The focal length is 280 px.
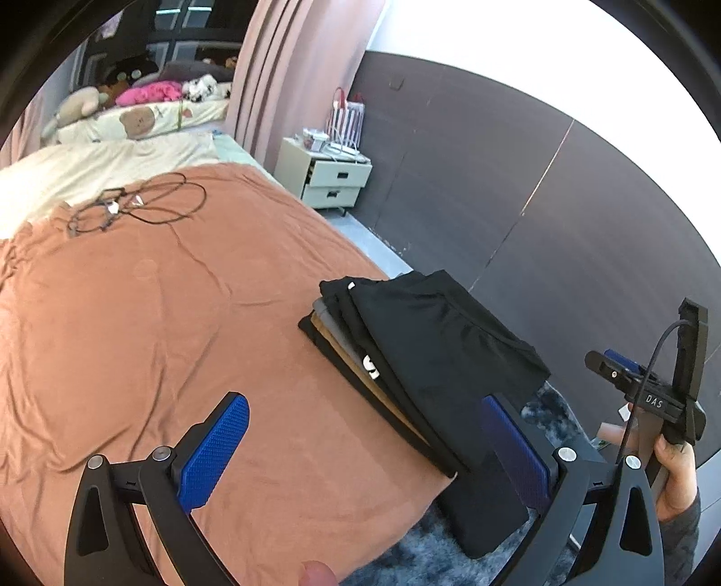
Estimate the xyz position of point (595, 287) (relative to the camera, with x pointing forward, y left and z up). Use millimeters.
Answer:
(847, -976, 99)

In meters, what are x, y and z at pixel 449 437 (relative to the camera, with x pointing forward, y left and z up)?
(0.307, -0.108, -0.156)

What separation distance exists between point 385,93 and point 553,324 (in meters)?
1.496

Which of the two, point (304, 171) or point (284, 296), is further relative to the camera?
point (304, 171)

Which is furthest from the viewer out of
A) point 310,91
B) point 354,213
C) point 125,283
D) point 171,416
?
point 354,213

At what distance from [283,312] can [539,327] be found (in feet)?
3.726

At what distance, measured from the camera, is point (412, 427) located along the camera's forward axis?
365 mm

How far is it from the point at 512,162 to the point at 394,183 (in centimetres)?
66.2

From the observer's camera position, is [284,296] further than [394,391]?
Yes

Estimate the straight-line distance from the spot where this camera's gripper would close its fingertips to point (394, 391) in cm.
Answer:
23.2

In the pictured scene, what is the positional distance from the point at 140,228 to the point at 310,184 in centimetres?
100.5

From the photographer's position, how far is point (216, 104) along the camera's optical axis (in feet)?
3.358

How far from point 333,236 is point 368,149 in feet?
3.530

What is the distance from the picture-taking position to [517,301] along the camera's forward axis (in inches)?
44.73

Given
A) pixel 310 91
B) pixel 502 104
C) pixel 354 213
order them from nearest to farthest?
pixel 502 104 → pixel 310 91 → pixel 354 213

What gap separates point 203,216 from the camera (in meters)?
0.550

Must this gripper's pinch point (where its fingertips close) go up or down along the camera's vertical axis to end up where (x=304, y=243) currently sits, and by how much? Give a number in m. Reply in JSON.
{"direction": "up", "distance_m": 0.196}

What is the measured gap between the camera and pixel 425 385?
354 mm

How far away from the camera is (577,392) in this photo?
1000 millimetres

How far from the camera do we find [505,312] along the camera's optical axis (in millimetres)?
1199

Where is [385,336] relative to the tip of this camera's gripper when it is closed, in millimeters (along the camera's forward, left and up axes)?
(243, -33, 2)

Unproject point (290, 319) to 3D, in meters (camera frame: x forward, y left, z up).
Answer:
(0.472, 0.123, -0.014)

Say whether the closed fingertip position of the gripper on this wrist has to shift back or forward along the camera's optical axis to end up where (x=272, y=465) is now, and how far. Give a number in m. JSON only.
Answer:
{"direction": "forward", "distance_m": 0.171}

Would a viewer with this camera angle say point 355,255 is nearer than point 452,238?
Yes

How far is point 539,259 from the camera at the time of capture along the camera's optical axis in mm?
1009

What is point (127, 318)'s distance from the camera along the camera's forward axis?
13.84 inches

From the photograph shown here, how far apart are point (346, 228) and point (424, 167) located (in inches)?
23.18
